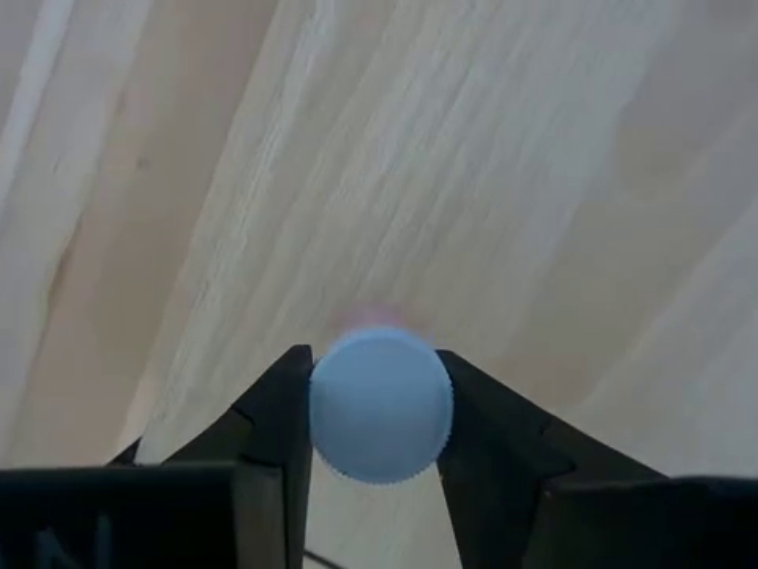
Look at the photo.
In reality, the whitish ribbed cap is 27 mm wide.
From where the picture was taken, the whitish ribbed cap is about 91 mm away.
